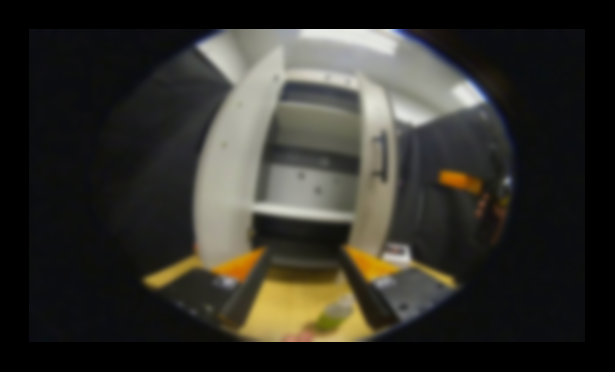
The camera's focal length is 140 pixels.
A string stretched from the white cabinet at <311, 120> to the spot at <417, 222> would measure 137.8 centimeters.
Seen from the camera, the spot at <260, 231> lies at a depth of 58.7 centimeters.
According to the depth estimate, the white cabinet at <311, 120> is 55.0 centimeters from the camera.
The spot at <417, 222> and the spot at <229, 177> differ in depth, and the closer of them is the spot at <229, 177>.
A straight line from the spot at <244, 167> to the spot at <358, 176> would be 56.9 centimeters long.
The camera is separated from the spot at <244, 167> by 29.3 centimeters.
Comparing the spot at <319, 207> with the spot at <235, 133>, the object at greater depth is the spot at <319, 207>.
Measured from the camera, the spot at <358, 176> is 68.3 centimeters away.
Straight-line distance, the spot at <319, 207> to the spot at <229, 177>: 51.1 centimeters.
